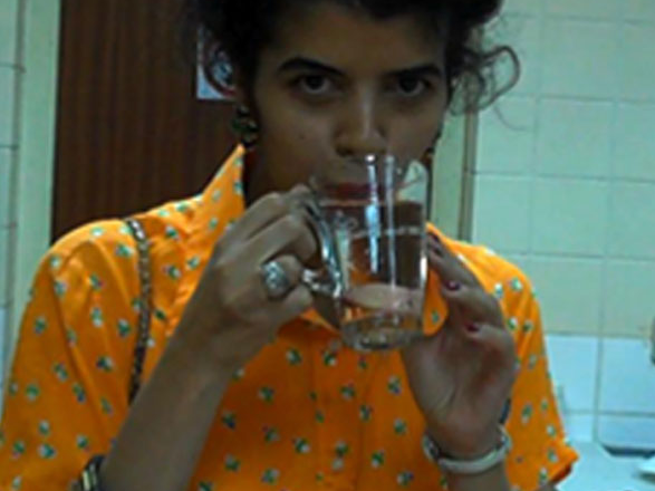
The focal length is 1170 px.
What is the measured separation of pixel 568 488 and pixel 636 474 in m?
0.19

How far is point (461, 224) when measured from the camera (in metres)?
2.29

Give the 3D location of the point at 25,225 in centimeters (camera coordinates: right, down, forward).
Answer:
(-59, -4, 230)

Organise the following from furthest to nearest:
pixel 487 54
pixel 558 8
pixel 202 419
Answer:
pixel 558 8 → pixel 487 54 → pixel 202 419

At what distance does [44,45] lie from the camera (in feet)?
7.49

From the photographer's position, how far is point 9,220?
2213mm

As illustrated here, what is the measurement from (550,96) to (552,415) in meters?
1.27

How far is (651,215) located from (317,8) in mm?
1497

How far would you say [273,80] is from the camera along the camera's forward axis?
91 cm

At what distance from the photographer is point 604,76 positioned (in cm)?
222

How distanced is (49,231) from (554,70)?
1.03 m

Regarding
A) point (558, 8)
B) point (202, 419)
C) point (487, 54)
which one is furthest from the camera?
point (558, 8)

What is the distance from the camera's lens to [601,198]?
2.24 m

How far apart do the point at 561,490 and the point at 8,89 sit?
4.05 feet

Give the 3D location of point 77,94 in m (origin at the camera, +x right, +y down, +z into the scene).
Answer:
(-0.49, -0.30, 2.30)

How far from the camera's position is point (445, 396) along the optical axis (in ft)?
3.00

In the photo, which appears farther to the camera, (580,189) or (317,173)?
(580,189)

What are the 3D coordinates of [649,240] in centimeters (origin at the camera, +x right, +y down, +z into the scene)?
(63, -1, 225)

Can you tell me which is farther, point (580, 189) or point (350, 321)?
point (580, 189)

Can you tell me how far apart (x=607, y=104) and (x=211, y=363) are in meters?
1.59

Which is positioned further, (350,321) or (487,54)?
(487,54)

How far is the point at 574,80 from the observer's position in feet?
7.28

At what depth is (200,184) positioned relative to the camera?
2.31 meters
